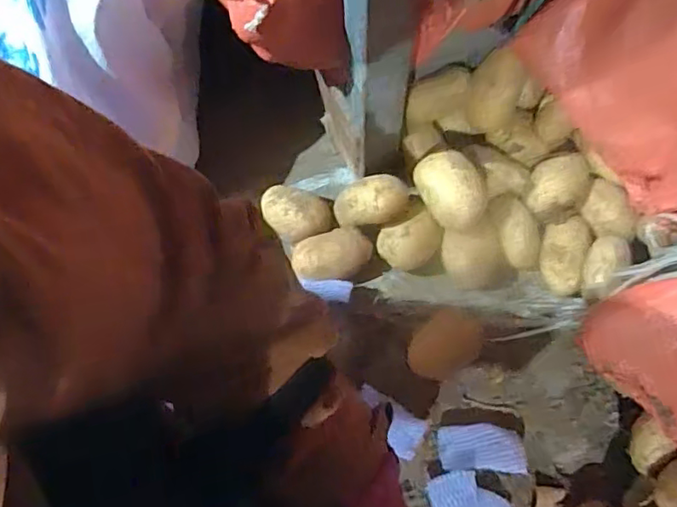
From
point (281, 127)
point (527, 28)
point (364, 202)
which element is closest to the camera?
point (527, 28)

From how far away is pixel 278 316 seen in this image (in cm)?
33.3

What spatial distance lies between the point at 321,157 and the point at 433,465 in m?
0.421

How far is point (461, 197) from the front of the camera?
671mm

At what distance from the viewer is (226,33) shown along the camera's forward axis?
74.5 cm

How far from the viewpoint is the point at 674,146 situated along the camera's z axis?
0.549 meters

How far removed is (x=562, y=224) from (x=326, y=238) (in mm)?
291

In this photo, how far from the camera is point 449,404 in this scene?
68.7 cm

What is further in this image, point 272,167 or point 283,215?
point 272,167

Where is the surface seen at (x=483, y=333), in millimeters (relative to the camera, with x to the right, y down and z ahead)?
(179, 99, 712)

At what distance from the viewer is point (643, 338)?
583 mm

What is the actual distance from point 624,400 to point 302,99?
1.907 ft

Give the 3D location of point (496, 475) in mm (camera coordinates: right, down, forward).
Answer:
(181, 253, 663)

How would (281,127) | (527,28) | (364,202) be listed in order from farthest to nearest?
(281,127), (364,202), (527,28)

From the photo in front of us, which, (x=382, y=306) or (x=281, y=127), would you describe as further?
(x=281, y=127)

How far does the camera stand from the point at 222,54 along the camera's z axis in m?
0.769

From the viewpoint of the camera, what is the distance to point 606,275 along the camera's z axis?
25.84 inches

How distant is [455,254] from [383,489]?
1.354 ft

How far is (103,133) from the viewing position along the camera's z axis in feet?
0.775

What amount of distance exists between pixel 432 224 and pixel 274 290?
0.396 meters

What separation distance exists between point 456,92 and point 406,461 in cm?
43.9

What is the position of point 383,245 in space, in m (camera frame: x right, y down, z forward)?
(0.055, -0.010, 0.704)

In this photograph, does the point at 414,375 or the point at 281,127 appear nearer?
the point at 414,375
